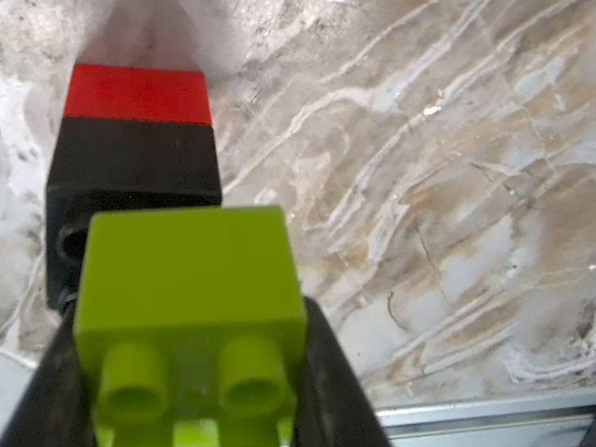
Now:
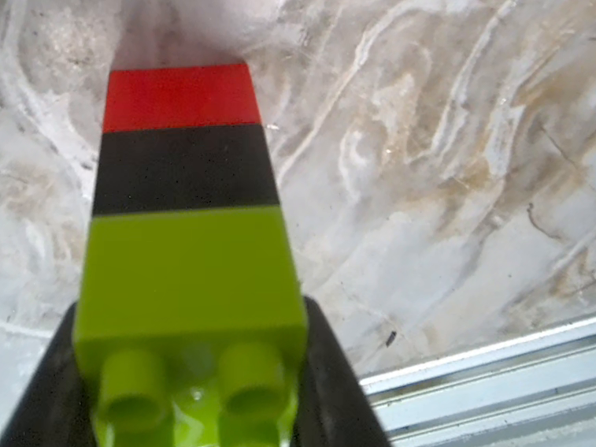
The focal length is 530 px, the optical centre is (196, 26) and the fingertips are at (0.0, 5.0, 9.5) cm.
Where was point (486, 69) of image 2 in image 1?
[389, 166]
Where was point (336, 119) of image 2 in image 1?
[258, 175]
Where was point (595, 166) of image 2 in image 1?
[448, 273]
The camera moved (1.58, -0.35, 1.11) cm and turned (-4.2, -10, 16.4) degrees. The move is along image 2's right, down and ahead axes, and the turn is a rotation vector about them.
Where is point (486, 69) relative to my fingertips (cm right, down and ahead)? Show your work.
Same point in image 1: (389, 166)
Lens distortion: small
Without the rotation = (389, 166) rotated by (4.2, 10, -16.4) degrees = (527, 58)
Disparity in x = 527 - 486 = 41 px
Pixels from centre = 527 - 196 = 331 px
Depth = (focal length * move right - pixels from centre * move ahead) / disparity = (530 * 1.58 - 331 * 1.11) / 41 = (837.4 - 367.41) / 41 = 469.99 / 41 = 11.5 cm
Right of the camera = (x - centre x) * depth / focal length = (486 - 196) * 11.5 / 530 = 6.3 cm
Down from the camera = (y - centre y) * depth / focal length = (69 - 26) * 11.5 / 530 = 0.9 cm
From the fingertips = (right, down, depth) - fingertips = (6.3, 0.9, 11.5) - (0.0, 5.0, 9.5) = (6.3, -4.1, 2.0) cm
Is that point where the fingertips would close? no
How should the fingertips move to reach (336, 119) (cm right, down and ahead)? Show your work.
Same point in image 1: (258, 175)
Lens distortion: small
Without the rotation = (258, 175) rotated by (4.2, 10, -16.4) degrees = (387, 102)
Disparity in x = 387 - 336 = 51 px
Pixels from centre = 387 - 196 = 191 px
Depth = (focal length * move right - pixels from centre * move ahead) / disparity = (530 * 1.58 - 191 * 1.11) / 51 = (837.4 - 212.01) / 51 = 625.39 / 51 = 12.3 cm
Right of the camera ≈ 3.3 cm
Down from the camera ≈ 2.0 cm
From the fingertips = (right, down, depth) - fingertips = (3.3, 2.0, 12.3) - (0.0, 5.0, 9.5) = (3.3, -3.0, 2.8) cm
Is that point where the fingertips would close? no
